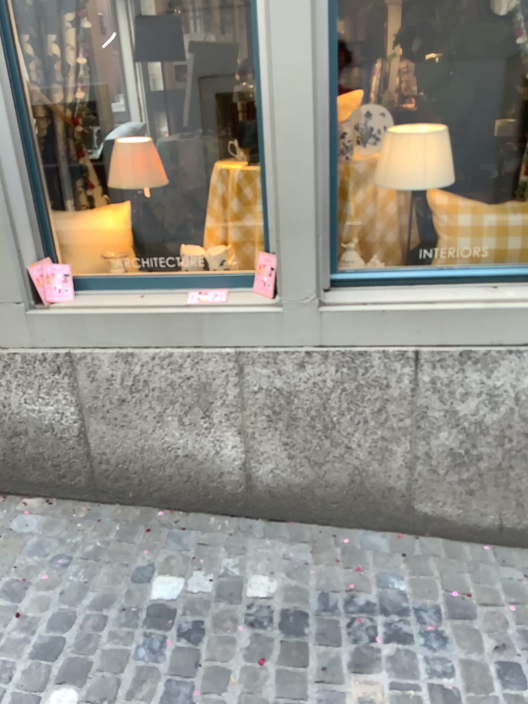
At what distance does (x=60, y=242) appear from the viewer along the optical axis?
2229 millimetres

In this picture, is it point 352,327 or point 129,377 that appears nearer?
point 352,327

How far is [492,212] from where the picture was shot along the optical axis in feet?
6.68

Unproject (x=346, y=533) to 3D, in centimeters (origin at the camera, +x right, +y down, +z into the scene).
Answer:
(32, 73, 222)

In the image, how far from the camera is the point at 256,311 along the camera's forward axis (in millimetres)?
2004

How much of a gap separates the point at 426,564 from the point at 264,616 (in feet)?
2.09

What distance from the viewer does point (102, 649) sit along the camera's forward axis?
5.68 feet

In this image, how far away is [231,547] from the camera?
213cm

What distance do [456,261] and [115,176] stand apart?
126cm

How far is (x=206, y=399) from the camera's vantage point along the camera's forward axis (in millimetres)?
2135

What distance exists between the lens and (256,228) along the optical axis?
7.22 feet

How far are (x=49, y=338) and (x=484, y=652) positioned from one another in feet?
5.89

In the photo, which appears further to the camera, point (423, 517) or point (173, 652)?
point (423, 517)

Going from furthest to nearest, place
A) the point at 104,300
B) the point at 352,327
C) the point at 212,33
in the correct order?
the point at 212,33
the point at 104,300
the point at 352,327

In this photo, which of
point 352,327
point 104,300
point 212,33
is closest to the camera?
point 352,327

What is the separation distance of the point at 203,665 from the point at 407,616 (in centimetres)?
67

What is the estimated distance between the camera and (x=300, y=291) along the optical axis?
1950mm

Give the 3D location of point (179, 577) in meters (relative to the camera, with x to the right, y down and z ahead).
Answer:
(-0.29, 0.81, 1.99)

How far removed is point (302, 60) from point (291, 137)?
0.71ft

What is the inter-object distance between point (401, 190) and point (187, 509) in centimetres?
147

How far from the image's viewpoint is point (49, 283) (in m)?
2.07

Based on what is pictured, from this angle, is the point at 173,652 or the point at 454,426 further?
the point at 454,426

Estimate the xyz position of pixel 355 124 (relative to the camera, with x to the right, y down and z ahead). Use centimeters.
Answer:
(38, -92, 241)
